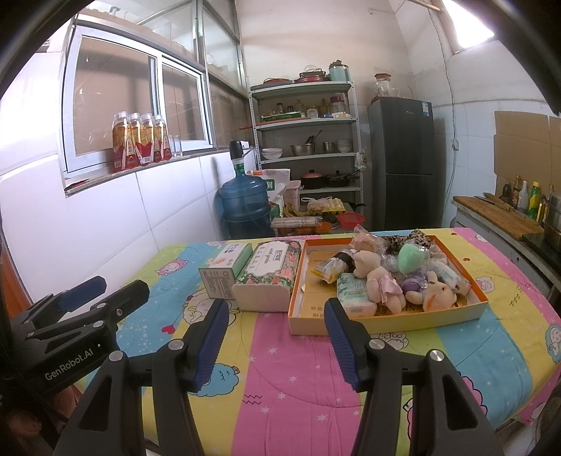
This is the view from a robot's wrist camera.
- If you stretched a string from the point at [153, 298] straight to the point at [187, 280], how long would it be in mm? Reply in plain English.
- A string stretched from the point at [153, 298] to the point at [187, 280] would measure 86mm.
- If you stretched a string from the point at [424, 174] straight to the point at [438, 198], how long would it be in mm? Reply in plain English.
- A string stretched from the point at [424, 174] to the point at [438, 198] would measure 334mm.
- If you stretched a string from the point at [293, 397] straight to the point at [454, 314], how long would it be in mm? Reply in plain English.
- A string stretched from the point at [293, 397] to the point at [454, 314] would measure 233mm.
- how far away is the point at [454, 314] from the camera in this shot
Give it in mm. Reply in plain English.
- In this image, the depth of the point at [454, 314] is roughly 206mm.
- Estimate depth: the point at [187, 280]. Give it in mm. Reply in plain English.
- From the lens, the point at [187, 280] is about 433mm away.
